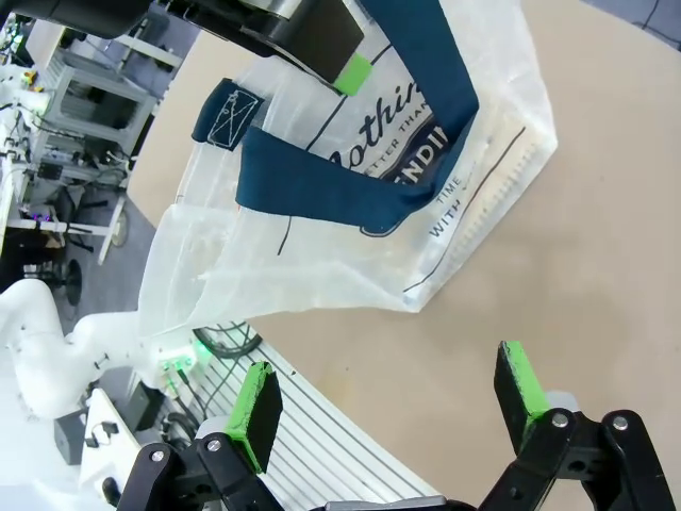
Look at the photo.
Which one is deeper in the image, pixel (x=566, y=447) or pixel (x=82, y=129)?
(A) pixel (x=566, y=447)
(B) pixel (x=82, y=129)
Answer: B
Distance, pixel (x=566, y=447) to pixel (x=82, y=129)?
(A) 204.7 centimetres
(B) 497.4 centimetres
(C) 319.1 centimetres
Answer: A
Find the distance between pixel (x=608, y=343) and the camera.
(A) 66.0 centimetres
(B) 31.8 centimetres
(C) 45.8 centimetres
(D) 95.0 centimetres
Answer: B
Could you work out the distance between pixel (x=36, y=262) and pixel (x=608, y=343)?
(A) 508.5 centimetres
(B) 271.1 centimetres
Answer: B
Work out how far pixel (x=99, y=62) is from the camera's viewpoint.
(A) 88.3 centimetres
(B) 171.9 centimetres
(C) 334.7 centimetres
Answer: B
Is pixel (x=646, y=153) less than 22 centimetres out from the lens?
(A) No
(B) Yes
Answer: A
